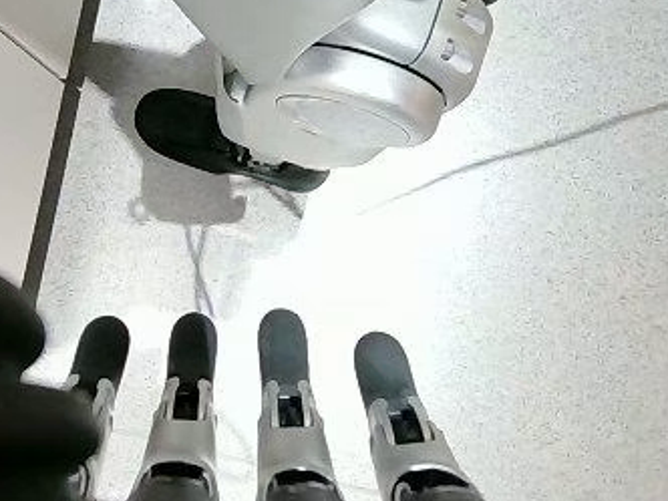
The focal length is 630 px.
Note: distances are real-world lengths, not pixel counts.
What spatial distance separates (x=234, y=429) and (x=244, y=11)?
451 millimetres

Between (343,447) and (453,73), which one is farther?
(343,447)

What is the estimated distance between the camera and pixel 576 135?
2.144 ft

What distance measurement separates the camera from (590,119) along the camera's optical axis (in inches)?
25.84

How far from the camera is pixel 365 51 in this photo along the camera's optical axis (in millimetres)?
291

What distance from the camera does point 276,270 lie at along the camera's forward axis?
59.7 cm

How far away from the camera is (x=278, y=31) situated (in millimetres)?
236

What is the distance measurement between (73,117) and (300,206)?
0.232 metres

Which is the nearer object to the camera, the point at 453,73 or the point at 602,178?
the point at 453,73

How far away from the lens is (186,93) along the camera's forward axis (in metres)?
0.571

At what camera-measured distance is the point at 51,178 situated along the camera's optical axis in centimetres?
52.7

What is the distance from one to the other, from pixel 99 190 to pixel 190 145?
0.096 metres

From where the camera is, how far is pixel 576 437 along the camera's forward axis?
0.649 m

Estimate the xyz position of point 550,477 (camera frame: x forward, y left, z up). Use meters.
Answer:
(0.645, -0.187, -0.203)

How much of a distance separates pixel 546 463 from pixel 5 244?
0.515m

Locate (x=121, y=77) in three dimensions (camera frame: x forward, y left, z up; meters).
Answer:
(0.565, 0.200, 0.165)

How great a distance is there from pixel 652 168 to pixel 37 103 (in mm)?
560

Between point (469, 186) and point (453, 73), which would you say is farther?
point (469, 186)

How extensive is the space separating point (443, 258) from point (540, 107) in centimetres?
17.1

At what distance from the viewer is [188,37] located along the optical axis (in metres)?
0.579

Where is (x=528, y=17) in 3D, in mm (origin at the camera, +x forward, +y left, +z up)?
(648, -180, 226)
